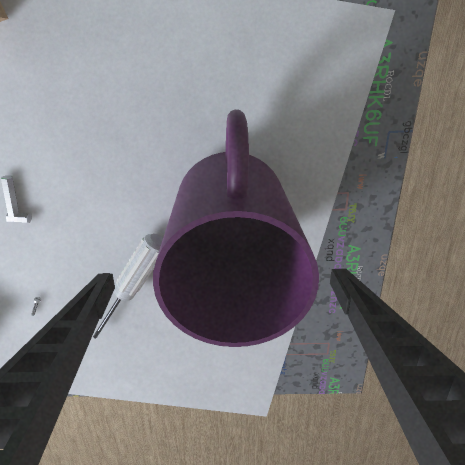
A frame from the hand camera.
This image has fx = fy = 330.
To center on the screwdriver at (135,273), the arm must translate left.
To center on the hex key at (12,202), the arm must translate left.
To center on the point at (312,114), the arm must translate right.
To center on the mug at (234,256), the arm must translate right.
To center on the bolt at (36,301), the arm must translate left.
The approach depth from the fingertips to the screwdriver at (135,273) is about 10.1 cm.
